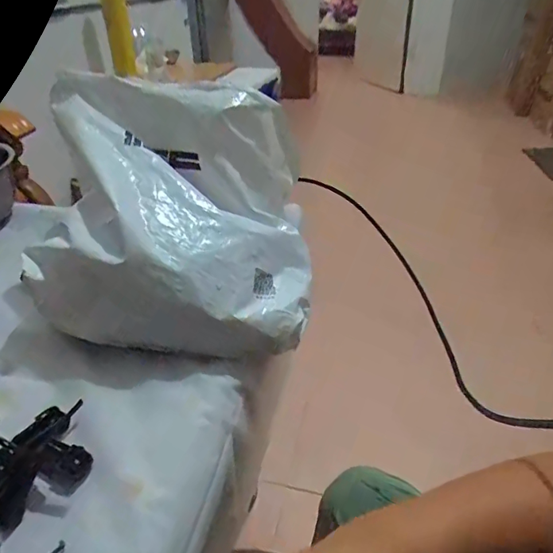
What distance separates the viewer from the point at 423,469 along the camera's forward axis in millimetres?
978

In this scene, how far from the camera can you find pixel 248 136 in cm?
51.2

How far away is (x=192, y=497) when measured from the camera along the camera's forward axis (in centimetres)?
33.6

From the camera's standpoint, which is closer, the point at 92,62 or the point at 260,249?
the point at 260,249

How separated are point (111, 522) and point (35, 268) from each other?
24.6 cm

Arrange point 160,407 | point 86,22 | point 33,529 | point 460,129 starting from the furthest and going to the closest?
1. point 86,22
2. point 460,129
3. point 160,407
4. point 33,529

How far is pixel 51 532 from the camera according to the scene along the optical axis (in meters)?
0.308

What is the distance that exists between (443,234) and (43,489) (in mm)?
603

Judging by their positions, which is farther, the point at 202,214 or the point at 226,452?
the point at 202,214

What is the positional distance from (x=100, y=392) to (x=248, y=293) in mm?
161

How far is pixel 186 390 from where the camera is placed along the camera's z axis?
0.397 metres

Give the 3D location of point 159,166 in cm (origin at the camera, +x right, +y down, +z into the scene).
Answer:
(-12.4, -11.7, 48.1)

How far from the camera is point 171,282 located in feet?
1.339

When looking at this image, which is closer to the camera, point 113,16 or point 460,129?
point 460,129

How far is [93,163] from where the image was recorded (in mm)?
441

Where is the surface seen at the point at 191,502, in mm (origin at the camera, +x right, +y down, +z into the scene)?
(-62, 167, 334)

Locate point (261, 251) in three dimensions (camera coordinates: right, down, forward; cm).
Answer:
(-1.6, -2.6, 46.9)

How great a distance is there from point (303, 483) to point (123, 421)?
2.431ft

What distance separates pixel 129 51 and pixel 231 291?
5.870ft

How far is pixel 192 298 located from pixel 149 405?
0.325 ft

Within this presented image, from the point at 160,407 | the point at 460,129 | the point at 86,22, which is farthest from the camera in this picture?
the point at 86,22

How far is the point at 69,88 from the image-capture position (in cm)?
52.0

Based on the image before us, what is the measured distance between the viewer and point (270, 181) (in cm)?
55.0
